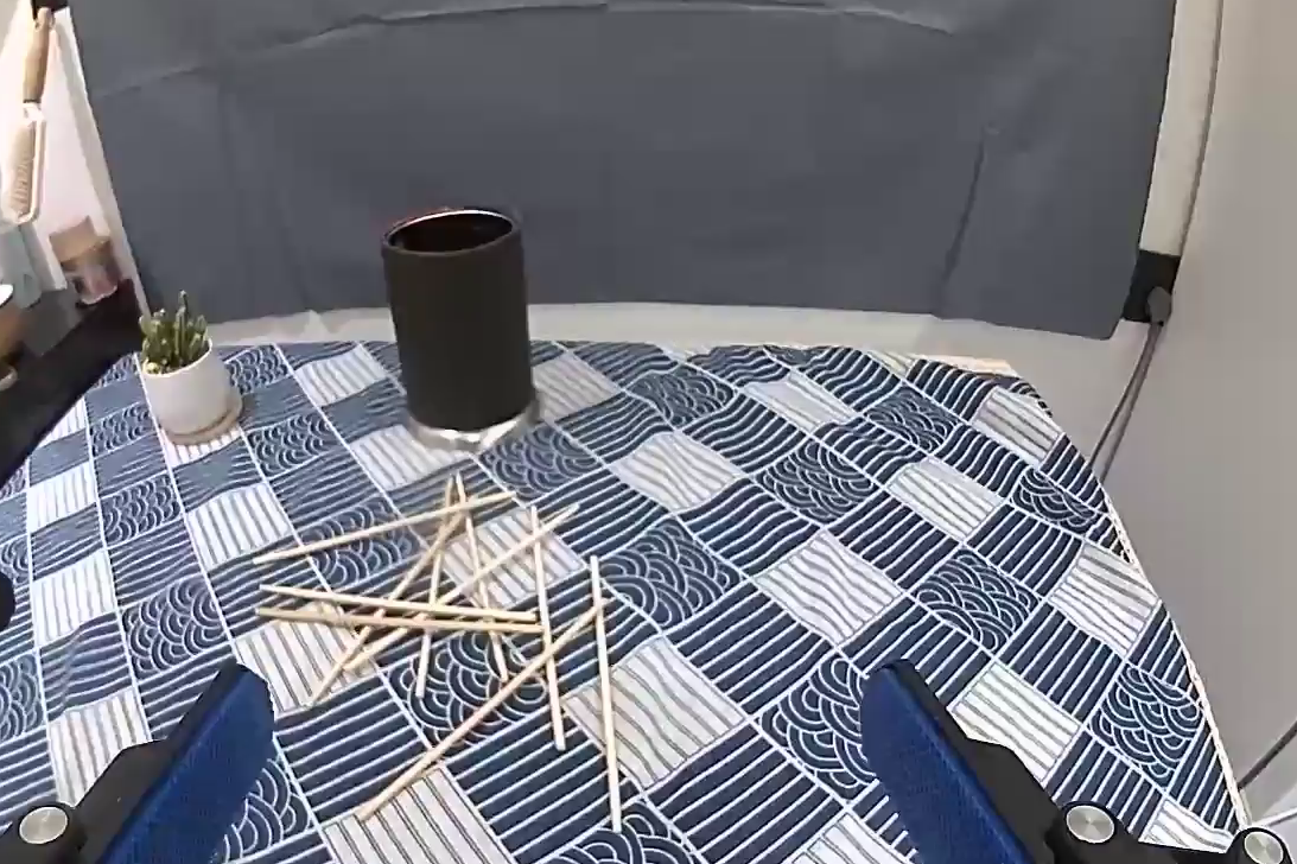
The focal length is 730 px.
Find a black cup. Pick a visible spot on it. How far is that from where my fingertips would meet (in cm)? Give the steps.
Where the fingertips would meet: at (561, 667), depth ~ 12.9 cm
Black cup: at (456, 267), depth ~ 49.3 cm
Ahead = object depth - fingertip depth = 49.3 - 12.9 = 36.4 cm
Right of the fingertips ~ -7.0 cm
Down from the fingertips ~ -17.5 cm
Distance = sqrt(ahead**2 + right**2 + down**2) = sqrt(36.4**2 + (-7.0)**2 + (-17.5)**2) = 41.0 cm
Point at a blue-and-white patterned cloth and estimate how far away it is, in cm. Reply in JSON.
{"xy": [793, 519], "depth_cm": 49.1}
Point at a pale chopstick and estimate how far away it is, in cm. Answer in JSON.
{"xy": [582, 621], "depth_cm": 42.2}
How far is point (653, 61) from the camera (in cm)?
58.3
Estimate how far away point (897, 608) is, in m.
0.419
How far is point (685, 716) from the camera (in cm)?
37.5
